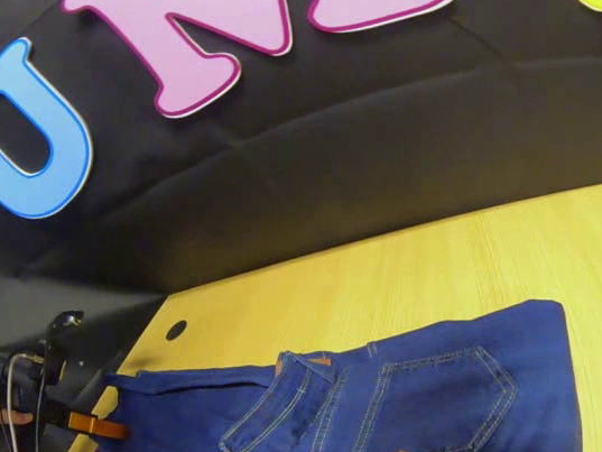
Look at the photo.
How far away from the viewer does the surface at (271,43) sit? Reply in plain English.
The camera is 36.7cm from the surface at (271,43).
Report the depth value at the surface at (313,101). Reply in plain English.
Maybe 41.3cm.
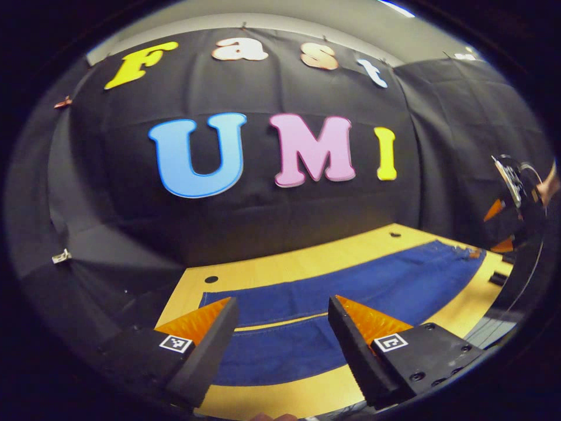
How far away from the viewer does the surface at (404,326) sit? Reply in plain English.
The camera is 7.3cm from the surface at (404,326).
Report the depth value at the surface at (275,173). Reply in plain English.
Maybe 61.6cm.
